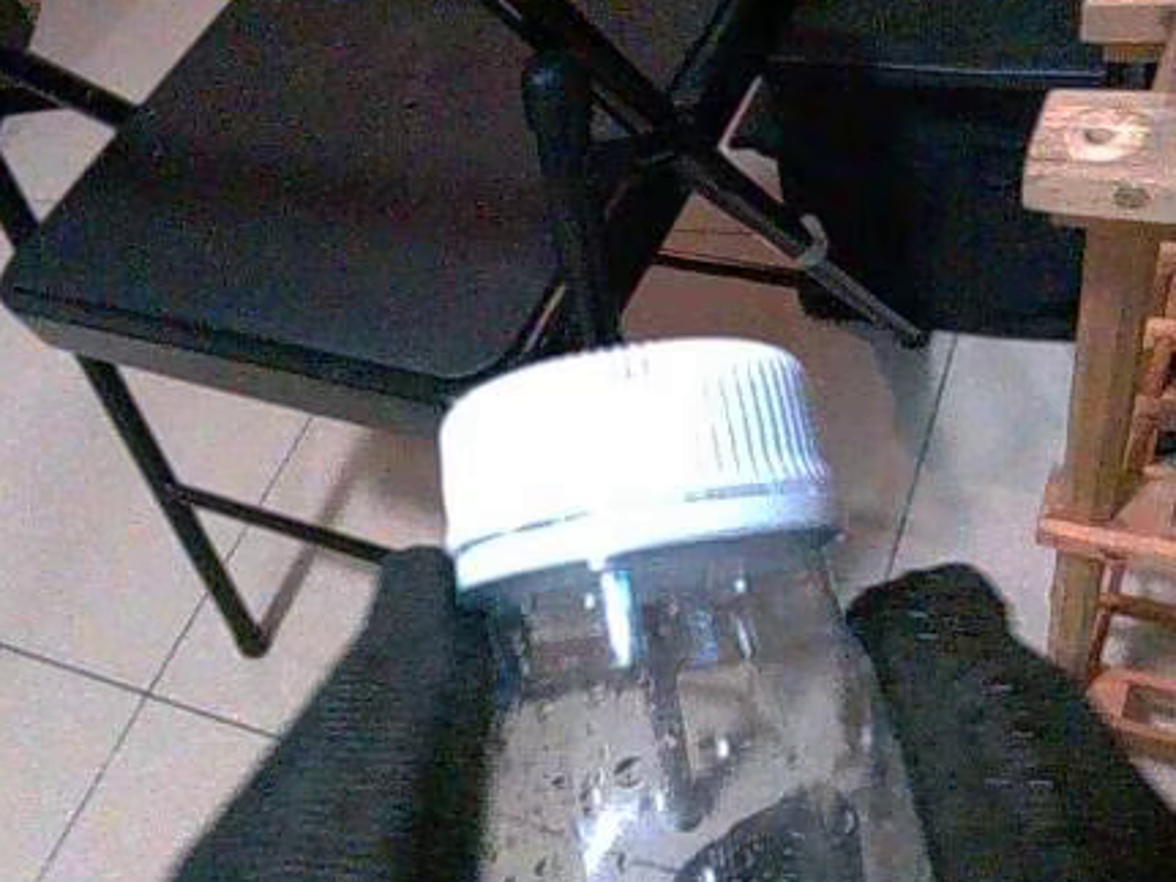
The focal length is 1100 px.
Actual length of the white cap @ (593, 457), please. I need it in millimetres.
28

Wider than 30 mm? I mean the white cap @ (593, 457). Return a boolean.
False

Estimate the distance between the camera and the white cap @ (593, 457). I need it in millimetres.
75

